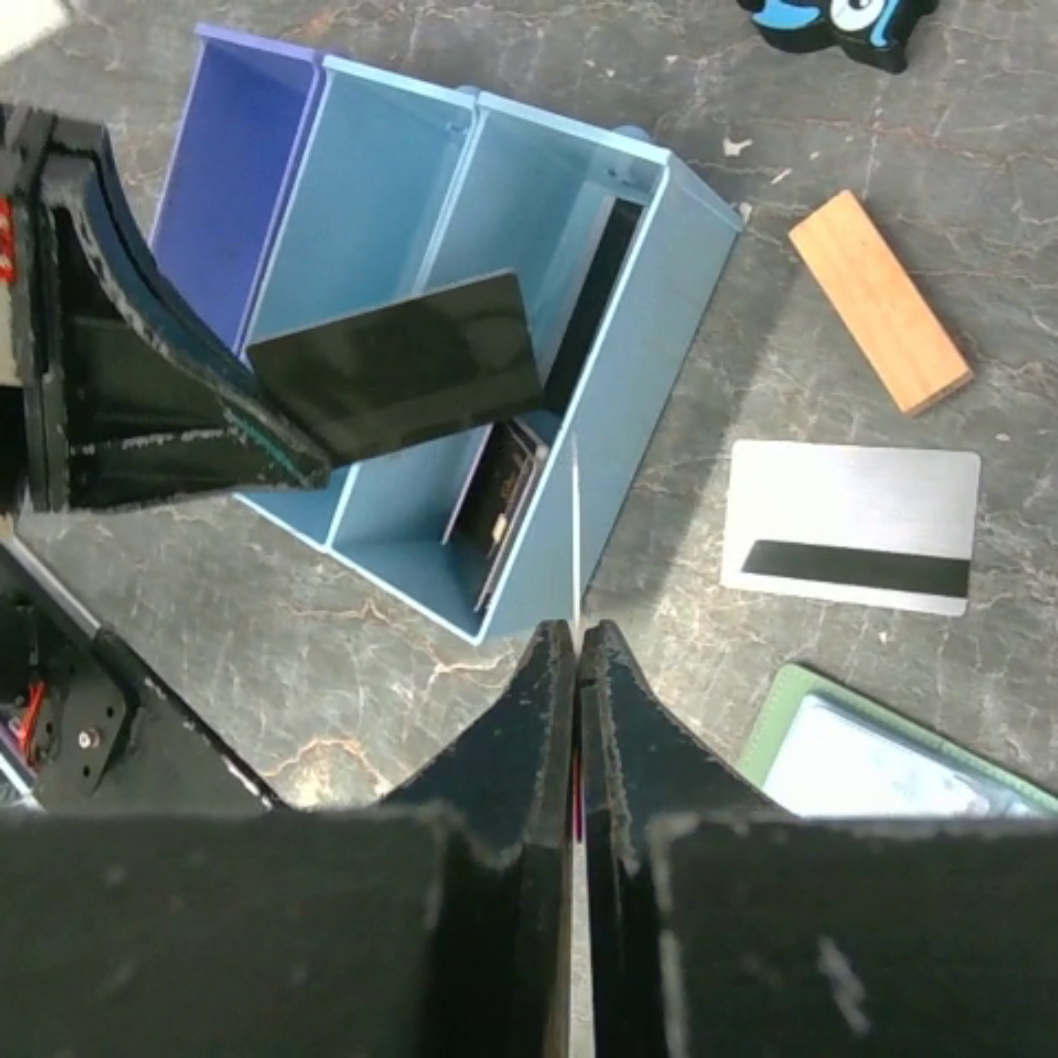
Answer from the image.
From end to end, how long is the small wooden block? 75 mm
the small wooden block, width 24 mm
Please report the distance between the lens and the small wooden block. 309 mm
